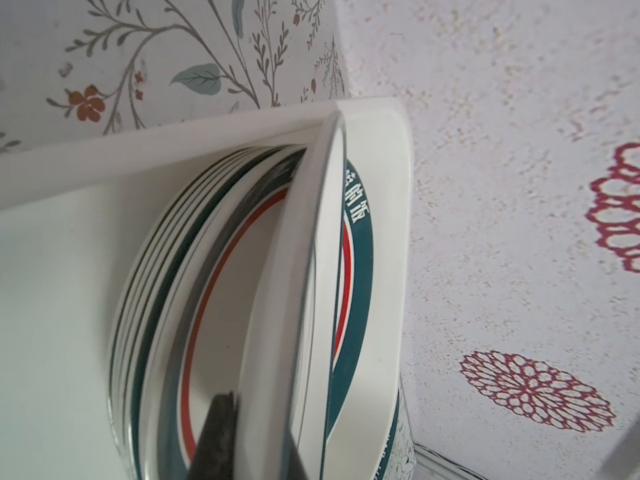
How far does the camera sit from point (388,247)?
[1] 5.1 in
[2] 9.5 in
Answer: 2
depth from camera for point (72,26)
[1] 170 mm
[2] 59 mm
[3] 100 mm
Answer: 3
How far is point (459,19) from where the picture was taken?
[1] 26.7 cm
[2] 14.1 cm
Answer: 1
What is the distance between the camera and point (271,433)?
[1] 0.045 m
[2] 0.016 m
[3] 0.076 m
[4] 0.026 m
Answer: 3
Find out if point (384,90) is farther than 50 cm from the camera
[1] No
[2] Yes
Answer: 1
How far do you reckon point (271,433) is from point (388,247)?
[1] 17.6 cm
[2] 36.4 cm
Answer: 1
